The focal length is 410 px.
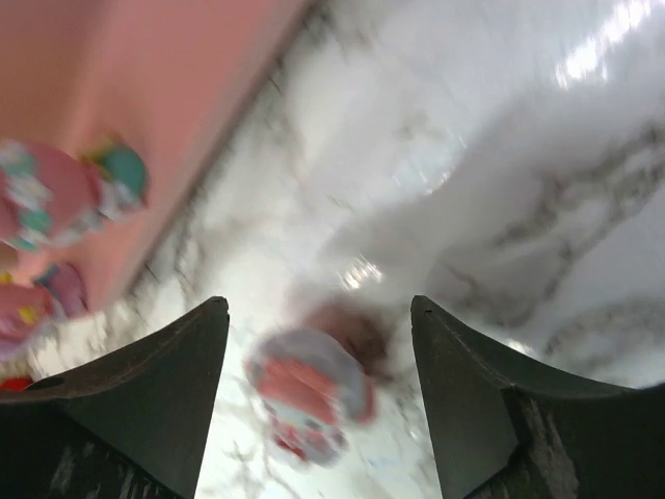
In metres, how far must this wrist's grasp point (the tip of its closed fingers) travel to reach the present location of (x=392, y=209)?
0.045

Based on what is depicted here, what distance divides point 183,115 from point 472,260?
12.1 cm

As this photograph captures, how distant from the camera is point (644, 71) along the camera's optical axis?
0.104 meters

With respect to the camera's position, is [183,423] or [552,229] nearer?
[183,423]

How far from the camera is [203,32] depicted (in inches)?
5.53

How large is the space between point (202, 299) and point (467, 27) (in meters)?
0.185

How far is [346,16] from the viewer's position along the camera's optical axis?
0.141 m

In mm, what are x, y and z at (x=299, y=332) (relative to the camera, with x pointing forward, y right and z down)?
(158, -14, 31)

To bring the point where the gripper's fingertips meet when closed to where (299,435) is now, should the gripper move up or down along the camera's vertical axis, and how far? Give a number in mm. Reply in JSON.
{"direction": "down", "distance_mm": 52}

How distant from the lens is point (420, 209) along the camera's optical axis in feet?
0.483

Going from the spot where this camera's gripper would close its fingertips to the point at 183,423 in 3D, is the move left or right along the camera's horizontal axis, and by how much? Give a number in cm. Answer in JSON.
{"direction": "left", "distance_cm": 3.3}

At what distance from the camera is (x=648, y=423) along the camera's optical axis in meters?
0.041

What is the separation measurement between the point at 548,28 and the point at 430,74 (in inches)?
1.37

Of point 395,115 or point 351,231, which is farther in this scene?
point 351,231

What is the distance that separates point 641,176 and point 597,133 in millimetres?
16

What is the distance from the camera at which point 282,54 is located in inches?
6.26

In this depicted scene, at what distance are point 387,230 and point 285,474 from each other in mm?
168

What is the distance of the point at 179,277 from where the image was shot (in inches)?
9.34

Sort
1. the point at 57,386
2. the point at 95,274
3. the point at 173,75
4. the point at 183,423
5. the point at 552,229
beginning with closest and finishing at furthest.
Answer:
the point at 57,386
the point at 183,423
the point at 552,229
the point at 173,75
the point at 95,274

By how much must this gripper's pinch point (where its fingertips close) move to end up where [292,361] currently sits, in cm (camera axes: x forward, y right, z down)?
(0.1, -1.0, 2.1)

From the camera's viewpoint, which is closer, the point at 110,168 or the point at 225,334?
the point at 225,334

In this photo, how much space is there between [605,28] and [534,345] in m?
0.097

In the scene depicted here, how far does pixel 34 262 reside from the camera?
0.270m

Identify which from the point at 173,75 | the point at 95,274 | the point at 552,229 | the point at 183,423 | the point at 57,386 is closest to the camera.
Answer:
the point at 57,386

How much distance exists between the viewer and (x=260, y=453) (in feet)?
0.805

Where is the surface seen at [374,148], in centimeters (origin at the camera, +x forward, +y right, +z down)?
(15.0, 1.4, -3.8)

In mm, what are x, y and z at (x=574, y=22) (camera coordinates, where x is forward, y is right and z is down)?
(109, 64, -62)
